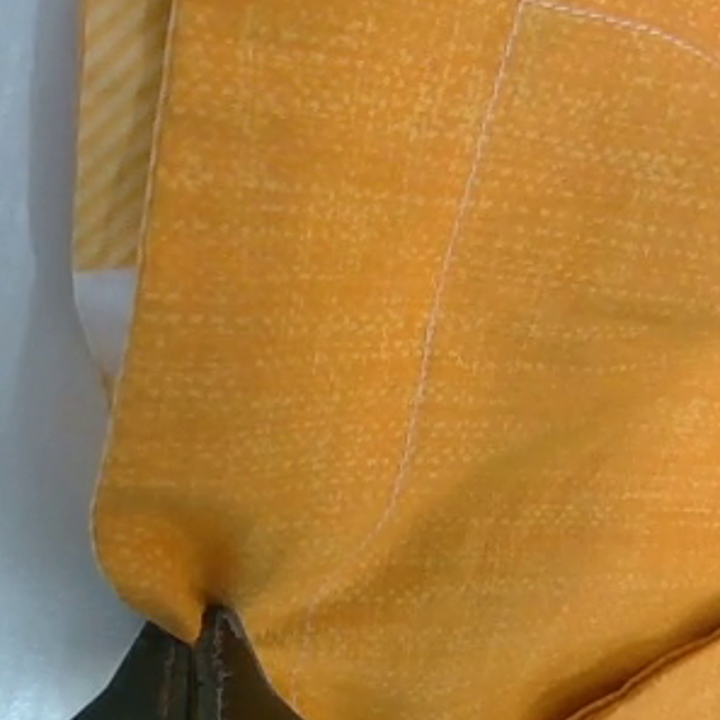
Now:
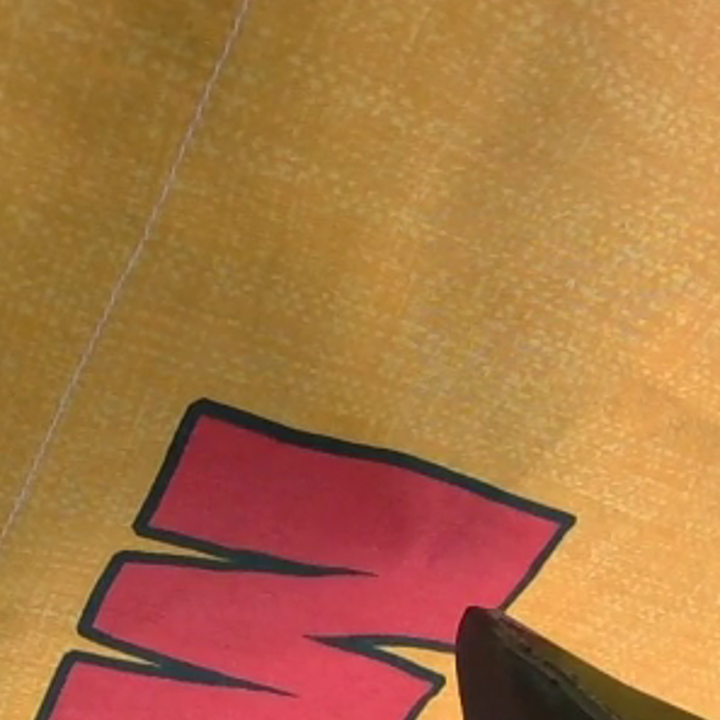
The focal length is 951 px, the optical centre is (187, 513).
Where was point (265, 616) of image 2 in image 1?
out of view
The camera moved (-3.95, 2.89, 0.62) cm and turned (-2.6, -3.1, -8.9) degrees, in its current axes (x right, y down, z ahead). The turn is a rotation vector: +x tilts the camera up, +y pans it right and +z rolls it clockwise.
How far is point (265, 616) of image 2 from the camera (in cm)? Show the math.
Match in image 1: out of view, so can't triangulate
Depth by eye ~ 16.1 cm
